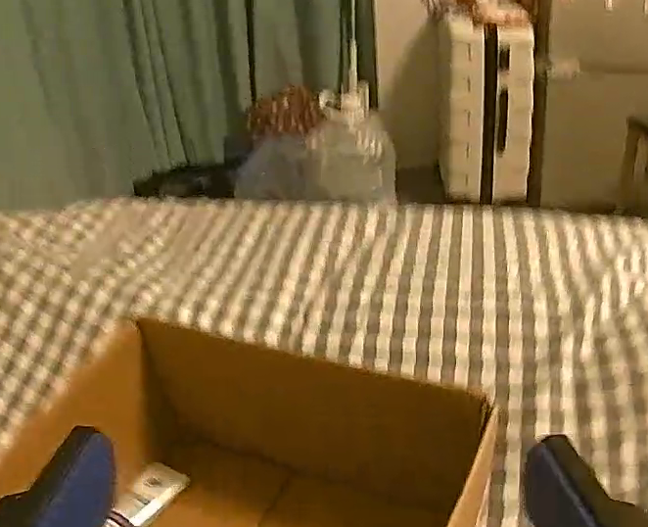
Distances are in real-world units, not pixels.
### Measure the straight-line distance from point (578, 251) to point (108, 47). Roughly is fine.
around 196 cm

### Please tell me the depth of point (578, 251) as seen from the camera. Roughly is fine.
around 48 cm

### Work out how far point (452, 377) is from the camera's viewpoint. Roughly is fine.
around 40 cm

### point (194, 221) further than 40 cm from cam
yes

